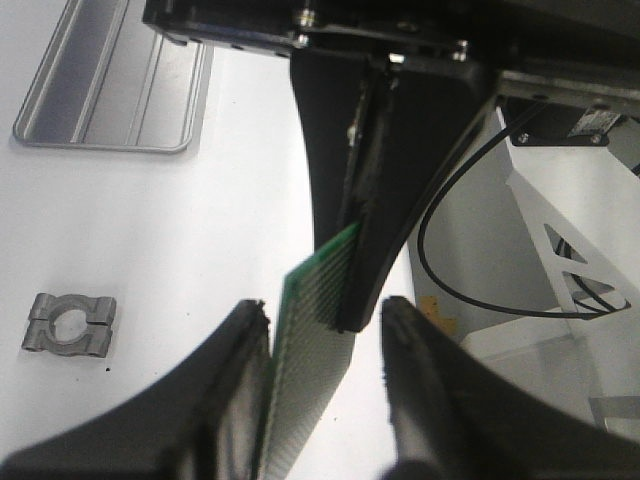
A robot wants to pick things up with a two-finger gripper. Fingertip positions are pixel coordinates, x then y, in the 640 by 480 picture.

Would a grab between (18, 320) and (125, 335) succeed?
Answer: Yes

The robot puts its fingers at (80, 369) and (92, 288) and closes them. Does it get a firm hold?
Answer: Yes

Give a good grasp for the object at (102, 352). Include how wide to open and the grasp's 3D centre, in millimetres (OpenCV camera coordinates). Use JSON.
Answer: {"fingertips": [[58, 374], [84, 283]], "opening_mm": 64, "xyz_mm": [-169, 74, 337]}

